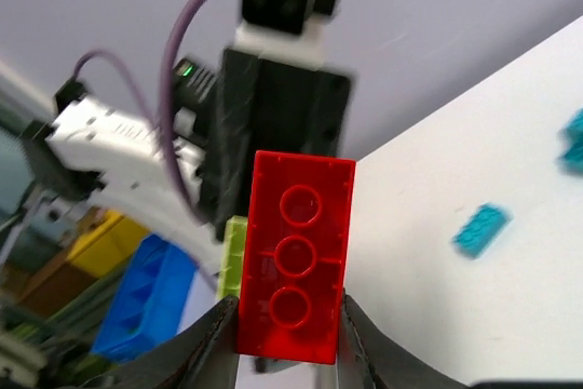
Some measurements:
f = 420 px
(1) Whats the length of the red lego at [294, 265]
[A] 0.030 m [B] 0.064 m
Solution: [B] 0.064 m
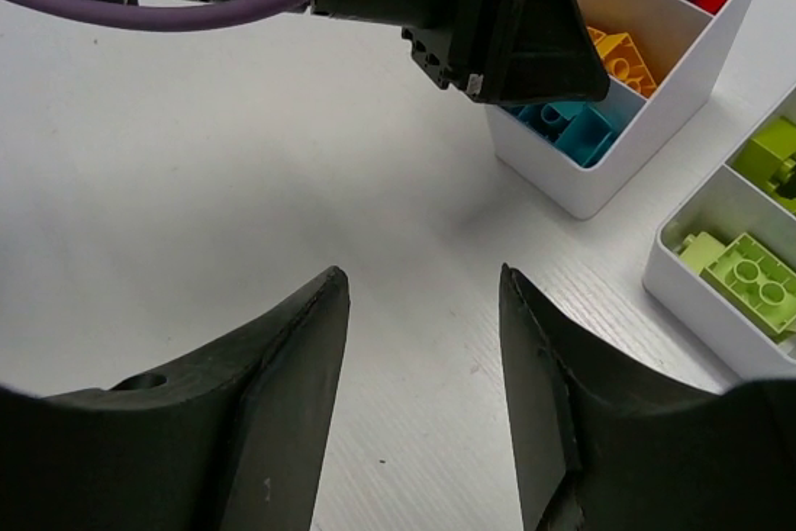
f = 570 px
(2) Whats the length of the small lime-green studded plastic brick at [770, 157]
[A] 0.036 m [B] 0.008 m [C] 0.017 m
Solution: [A] 0.036 m
